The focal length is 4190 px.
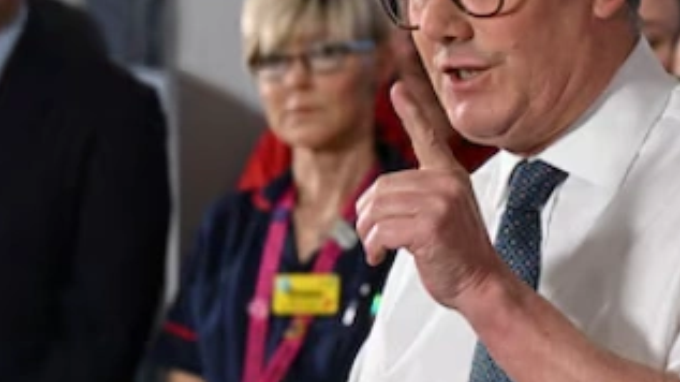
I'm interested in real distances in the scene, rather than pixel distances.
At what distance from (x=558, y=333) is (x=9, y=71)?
15.9 feet

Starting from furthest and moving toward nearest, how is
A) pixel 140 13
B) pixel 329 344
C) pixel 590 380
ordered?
pixel 140 13
pixel 329 344
pixel 590 380

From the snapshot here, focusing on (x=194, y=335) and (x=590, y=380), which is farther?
(x=194, y=335)

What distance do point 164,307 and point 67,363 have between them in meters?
1.07

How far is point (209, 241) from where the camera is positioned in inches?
304

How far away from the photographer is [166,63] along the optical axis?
27.5 feet

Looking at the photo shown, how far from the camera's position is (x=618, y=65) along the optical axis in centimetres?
403

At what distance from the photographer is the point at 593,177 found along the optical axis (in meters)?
3.91

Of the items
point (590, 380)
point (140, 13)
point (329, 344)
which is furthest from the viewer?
point (140, 13)

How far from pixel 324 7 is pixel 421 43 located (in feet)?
11.8

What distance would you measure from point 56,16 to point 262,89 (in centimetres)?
133

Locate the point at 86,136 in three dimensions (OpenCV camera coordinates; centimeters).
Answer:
(-48, -10, 796)

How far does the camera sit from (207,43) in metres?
8.20

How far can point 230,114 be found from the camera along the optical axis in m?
8.25

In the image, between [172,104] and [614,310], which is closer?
[614,310]

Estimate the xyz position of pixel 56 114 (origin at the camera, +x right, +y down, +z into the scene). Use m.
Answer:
(-0.54, -0.15, 8.00)

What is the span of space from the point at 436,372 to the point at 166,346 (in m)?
3.79

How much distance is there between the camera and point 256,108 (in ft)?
27.0

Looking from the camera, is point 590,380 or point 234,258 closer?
point 590,380

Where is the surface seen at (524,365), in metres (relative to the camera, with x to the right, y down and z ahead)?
(0.15, 0.14, 3.35)

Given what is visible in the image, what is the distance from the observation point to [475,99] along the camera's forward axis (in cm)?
391

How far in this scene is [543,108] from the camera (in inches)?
156

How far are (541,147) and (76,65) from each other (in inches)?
168
